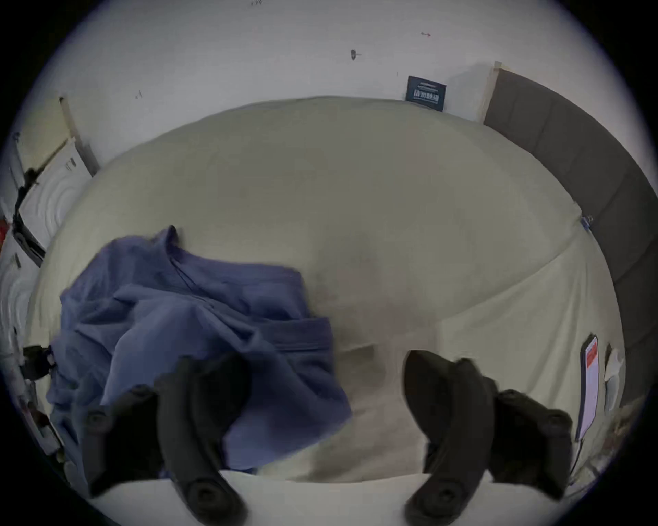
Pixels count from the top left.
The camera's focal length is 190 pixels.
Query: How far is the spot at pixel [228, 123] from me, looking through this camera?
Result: 356 millimetres.
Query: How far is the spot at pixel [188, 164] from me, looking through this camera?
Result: 237 millimetres.
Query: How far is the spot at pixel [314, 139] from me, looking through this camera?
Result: 252 millimetres.
